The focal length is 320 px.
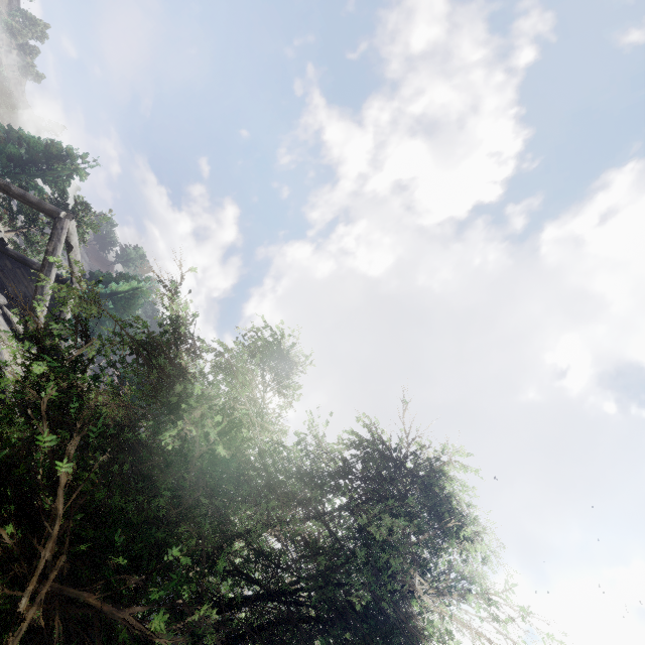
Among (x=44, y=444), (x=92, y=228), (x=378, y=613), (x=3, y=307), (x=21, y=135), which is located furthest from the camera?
(x=21, y=135)

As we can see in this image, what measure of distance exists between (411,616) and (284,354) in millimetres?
3649

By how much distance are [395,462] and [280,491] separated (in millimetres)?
1375

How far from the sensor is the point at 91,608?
45.0 inches

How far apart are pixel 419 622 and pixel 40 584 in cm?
265

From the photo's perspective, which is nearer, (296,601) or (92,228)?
(296,601)

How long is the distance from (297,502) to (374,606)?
133 centimetres

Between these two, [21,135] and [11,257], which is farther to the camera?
[21,135]

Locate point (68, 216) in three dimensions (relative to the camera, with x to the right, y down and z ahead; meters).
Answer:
(-9.69, -4.05, 12.28)

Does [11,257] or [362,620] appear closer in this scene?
[362,620]

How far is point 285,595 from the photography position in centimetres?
310

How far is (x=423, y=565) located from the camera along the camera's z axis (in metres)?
3.40

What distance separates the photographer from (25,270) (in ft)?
48.5

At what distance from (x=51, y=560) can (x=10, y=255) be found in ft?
63.2

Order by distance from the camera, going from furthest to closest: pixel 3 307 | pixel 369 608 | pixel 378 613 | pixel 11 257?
pixel 11 257, pixel 3 307, pixel 369 608, pixel 378 613

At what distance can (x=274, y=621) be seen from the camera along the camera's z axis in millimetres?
3248

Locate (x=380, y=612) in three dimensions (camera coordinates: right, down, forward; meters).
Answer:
(0.48, 2.39, 2.66)

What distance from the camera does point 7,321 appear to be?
10266 millimetres

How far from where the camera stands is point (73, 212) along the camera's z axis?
20.7 m

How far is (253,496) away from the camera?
335 centimetres

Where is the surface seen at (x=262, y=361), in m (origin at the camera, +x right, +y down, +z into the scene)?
(-0.95, 0.62, 5.12)

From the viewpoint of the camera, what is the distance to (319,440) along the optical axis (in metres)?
3.80

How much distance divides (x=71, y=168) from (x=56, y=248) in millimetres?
21043
